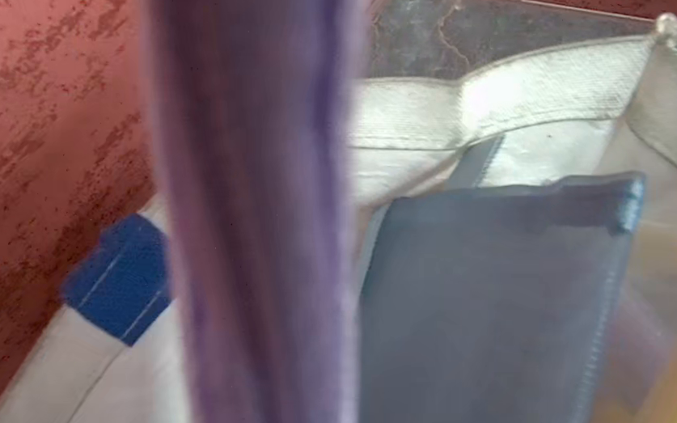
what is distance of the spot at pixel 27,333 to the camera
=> about 33.1 cm
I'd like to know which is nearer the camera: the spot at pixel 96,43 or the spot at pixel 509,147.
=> the spot at pixel 509,147
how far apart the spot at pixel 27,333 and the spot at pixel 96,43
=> about 18.1 cm
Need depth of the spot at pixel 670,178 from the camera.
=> about 19.3 cm
